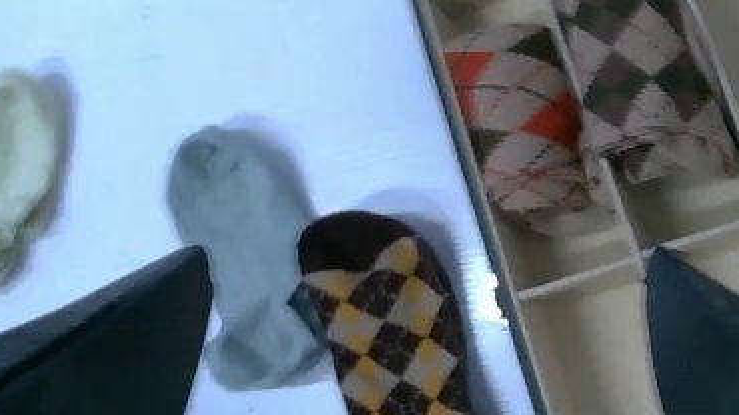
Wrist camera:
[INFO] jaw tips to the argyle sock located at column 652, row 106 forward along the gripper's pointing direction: 147 mm
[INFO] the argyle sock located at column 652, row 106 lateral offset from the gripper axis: 86 mm to the right
